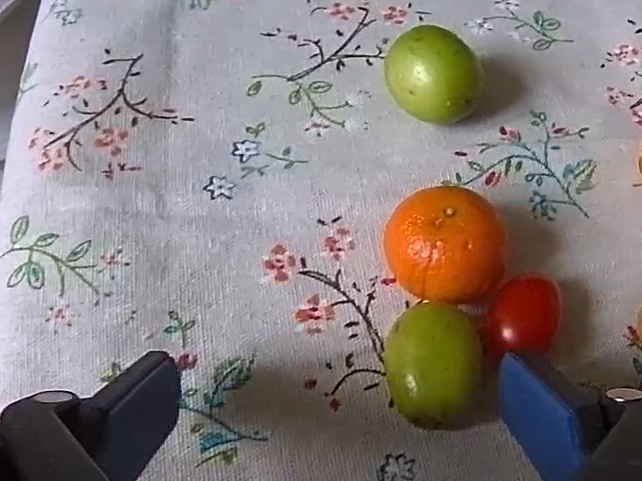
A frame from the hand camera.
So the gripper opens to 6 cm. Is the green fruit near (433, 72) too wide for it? no
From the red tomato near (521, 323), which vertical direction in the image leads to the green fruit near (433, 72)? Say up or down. up
